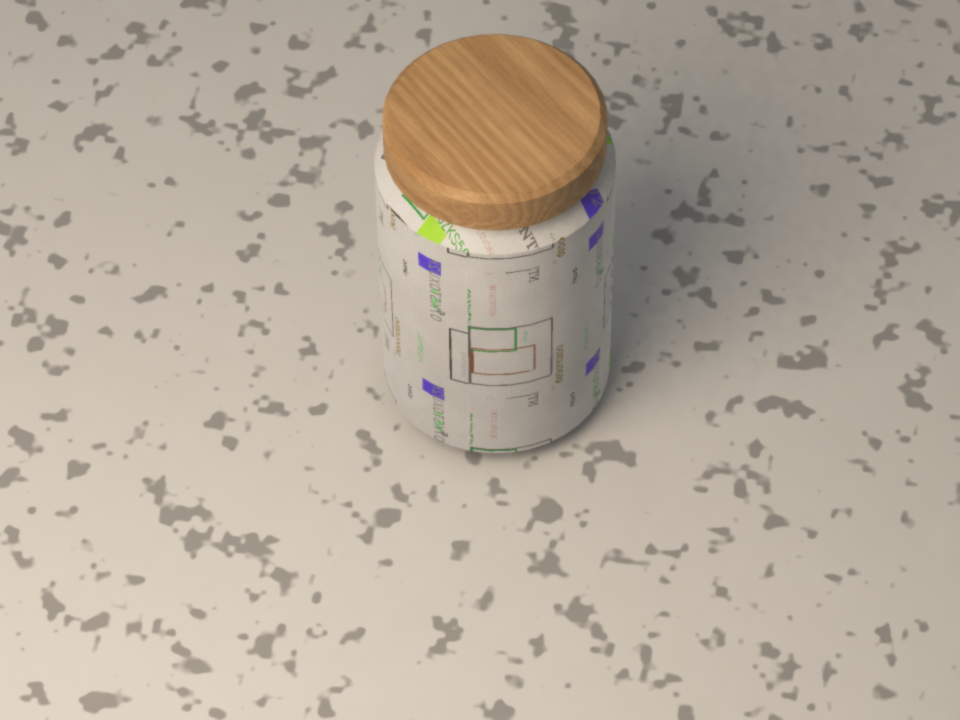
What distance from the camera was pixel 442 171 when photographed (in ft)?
3.24

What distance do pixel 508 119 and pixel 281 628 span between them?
0.16 m

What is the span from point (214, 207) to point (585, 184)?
0.577 feet

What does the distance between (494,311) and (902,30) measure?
22.5 centimetres

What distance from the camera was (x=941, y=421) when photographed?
1082 mm

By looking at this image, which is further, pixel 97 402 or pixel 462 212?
pixel 97 402

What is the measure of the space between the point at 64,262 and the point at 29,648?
13.9cm

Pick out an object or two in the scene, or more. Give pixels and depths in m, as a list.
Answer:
- jar [495, 242]: 0.996 m

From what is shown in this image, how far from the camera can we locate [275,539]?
1058mm

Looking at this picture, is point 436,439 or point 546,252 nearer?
point 546,252

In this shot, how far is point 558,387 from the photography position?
1.05 meters

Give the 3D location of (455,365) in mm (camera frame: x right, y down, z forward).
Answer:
(-7, 2, 1039)

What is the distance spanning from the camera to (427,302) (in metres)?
1.02

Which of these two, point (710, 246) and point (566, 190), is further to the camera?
point (710, 246)

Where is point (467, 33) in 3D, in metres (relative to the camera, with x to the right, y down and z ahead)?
(-0.004, -0.104, 1.176)

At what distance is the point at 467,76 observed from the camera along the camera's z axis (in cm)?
100.9

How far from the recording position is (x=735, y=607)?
104.3 cm

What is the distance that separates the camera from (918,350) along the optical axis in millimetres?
1098
